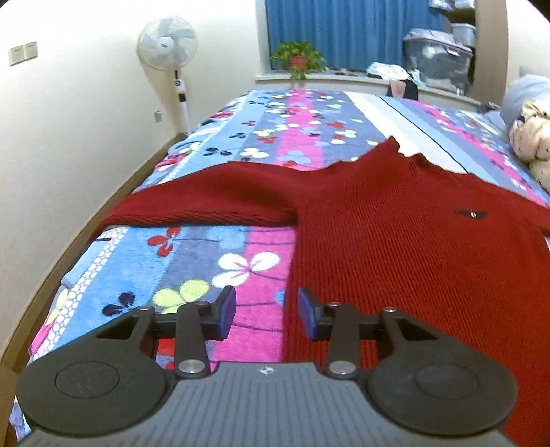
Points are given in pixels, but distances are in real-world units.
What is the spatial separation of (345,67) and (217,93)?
51.23 inches

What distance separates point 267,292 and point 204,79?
1968mm

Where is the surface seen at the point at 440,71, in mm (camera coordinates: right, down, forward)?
(1448, -1337, 1472)

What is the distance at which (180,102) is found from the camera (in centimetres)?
171.5

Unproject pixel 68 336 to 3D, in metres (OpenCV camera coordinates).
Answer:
(-0.247, 0.131, 0.223)

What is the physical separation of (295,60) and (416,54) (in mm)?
1131

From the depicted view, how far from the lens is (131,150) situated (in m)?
1.523

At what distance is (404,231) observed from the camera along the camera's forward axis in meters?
0.331

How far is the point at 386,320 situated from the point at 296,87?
203.3 cm

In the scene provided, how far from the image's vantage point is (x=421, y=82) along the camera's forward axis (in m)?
1.635

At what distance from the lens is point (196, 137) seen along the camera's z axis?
0.726m

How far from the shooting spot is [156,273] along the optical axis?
31.0cm

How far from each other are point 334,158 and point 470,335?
1.531 feet

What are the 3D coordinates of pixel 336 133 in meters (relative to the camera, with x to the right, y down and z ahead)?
(0.201, -0.288, 0.707)

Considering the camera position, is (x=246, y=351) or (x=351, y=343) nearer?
(x=351, y=343)

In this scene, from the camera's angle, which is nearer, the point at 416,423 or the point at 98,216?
the point at 416,423

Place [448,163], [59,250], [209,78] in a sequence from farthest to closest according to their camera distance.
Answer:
1. [209,78]
2. [59,250]
3. [448,163]

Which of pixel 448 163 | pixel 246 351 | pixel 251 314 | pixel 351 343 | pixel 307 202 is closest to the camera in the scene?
pixel 351 343

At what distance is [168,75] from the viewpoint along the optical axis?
1.598 m

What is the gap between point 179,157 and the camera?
60.8 cm

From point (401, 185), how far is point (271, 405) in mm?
469

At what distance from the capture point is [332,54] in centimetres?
201.5

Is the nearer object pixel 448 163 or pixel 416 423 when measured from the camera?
pixel 416 423
